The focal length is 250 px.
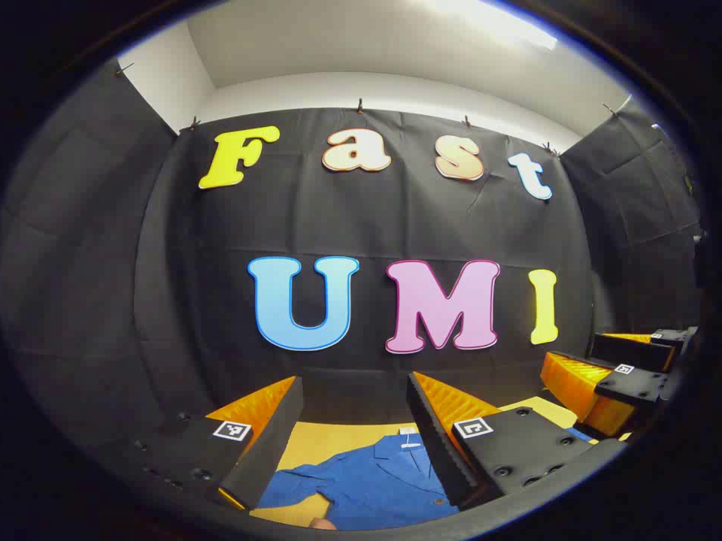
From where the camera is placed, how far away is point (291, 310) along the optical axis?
2.135ft

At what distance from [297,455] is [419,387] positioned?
0.58m

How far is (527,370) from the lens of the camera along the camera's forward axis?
64.4 cm

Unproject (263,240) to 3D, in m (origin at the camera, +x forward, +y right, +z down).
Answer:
(0.678, -0.292, -0.106)

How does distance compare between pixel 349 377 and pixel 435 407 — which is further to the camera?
pixel 349 377

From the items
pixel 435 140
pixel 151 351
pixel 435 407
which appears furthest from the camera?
pixel 435 140

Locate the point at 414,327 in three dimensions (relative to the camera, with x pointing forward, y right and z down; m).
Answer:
(0.655, 0.152, 0.185)

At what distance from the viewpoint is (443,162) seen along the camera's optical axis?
715mm

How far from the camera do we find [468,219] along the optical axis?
690mm

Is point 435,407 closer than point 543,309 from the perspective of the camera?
Yes

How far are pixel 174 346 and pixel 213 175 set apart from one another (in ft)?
2.27

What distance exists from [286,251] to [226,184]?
365mm

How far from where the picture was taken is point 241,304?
656 millimetres

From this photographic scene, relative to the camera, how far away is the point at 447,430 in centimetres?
7.2

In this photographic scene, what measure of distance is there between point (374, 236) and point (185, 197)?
2.313ft

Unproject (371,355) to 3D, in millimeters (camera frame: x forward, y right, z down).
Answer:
(657, 32, 280)

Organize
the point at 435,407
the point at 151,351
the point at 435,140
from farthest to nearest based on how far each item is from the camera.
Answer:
1. the point at 435,140
2. the point at 151,351
3. the point at 435,407

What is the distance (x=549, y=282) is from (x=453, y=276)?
15.37 inches

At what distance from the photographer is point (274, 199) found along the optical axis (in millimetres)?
689

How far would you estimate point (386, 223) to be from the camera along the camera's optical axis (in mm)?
696

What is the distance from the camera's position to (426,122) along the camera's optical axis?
2.401 feet

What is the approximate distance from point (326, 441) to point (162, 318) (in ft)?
2.20
